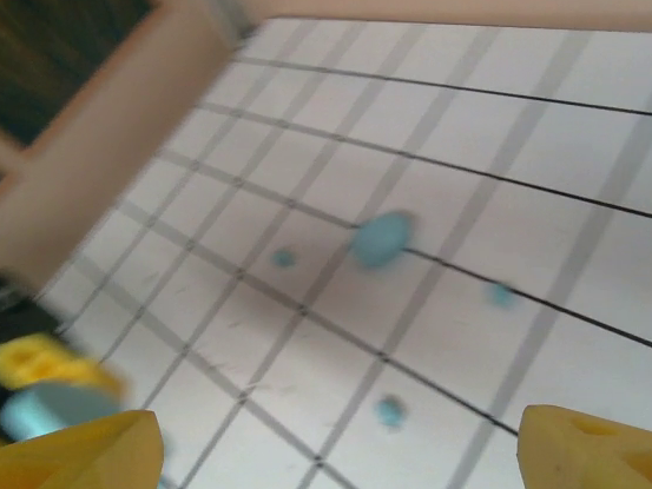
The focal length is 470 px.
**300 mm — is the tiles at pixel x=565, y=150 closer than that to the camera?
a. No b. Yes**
a

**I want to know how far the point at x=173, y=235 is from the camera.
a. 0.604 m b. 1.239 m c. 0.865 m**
a

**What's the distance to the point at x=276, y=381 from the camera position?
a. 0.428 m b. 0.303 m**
a

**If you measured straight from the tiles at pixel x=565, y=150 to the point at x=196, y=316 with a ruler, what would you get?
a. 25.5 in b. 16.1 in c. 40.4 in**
b

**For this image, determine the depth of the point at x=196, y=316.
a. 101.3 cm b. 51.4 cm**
b

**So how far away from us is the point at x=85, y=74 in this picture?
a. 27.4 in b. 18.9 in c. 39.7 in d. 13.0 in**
a

